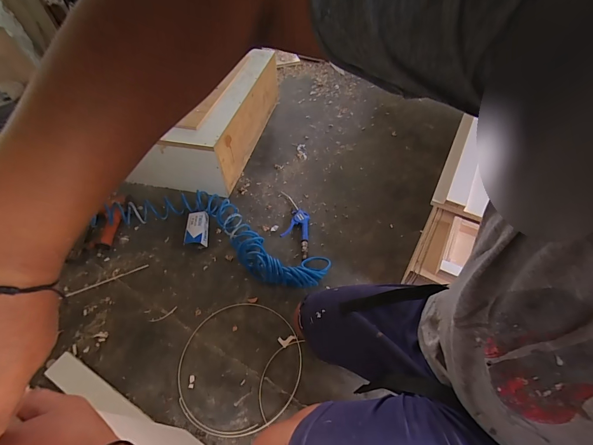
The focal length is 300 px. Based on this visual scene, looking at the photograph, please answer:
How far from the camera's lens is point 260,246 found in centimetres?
88.1

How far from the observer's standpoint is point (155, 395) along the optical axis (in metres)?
0.698

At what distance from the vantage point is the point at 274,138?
1.313m

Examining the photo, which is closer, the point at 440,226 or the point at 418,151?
the point at 440,226

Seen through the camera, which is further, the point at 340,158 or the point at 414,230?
the point at 340,158

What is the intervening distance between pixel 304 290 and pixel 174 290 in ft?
1.229

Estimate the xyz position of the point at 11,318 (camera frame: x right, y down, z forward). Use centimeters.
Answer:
(-15.3, 5.1, 16.0)

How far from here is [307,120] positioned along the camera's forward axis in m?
1.378

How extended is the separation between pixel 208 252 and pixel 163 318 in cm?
23.2

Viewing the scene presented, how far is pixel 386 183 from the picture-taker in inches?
44.94

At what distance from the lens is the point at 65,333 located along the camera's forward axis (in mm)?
793

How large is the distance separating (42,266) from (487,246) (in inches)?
12.76

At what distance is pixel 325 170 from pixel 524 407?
1.020 metres

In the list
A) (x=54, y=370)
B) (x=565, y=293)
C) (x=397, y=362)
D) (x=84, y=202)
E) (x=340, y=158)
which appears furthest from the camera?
(x=340, y=158)

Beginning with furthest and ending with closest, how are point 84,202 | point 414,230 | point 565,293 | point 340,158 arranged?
1. point 340,158
2. point 414,230
3. point 565,293
4. point 84,202

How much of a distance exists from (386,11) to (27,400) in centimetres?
35.8

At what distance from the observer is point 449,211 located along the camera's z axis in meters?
0.794

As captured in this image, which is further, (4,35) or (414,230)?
(4,35)

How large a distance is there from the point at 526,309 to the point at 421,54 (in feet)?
0.623

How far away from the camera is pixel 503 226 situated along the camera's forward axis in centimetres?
23.2

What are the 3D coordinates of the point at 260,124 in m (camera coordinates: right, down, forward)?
(-0.160, -0.440, 1.344)

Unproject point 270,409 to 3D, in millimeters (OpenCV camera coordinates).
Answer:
(-59, 424, 678)

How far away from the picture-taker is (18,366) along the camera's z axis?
0.532ft
